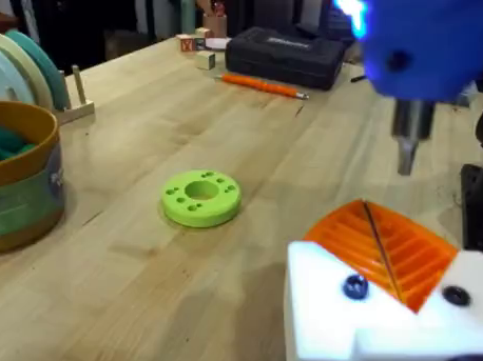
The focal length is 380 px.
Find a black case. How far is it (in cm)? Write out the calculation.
Pixel: (286, 57)
Edges: (228, 45), (339, 67)
Span in the image = sqrt((339 - 228)^2 + (67 - 45)^2) = 113 px
Physical span: about 23.1 cm
Depth = focal length * physical span / span in the image = 380 * 23.1 / 113 = 77.7 cm
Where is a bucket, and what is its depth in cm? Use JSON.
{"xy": [0, 179], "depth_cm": 31.0}
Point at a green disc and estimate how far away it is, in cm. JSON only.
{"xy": [203, 198], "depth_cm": 44.7}
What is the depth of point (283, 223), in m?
0.429
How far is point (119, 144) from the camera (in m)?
0.534
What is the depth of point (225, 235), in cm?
40.6
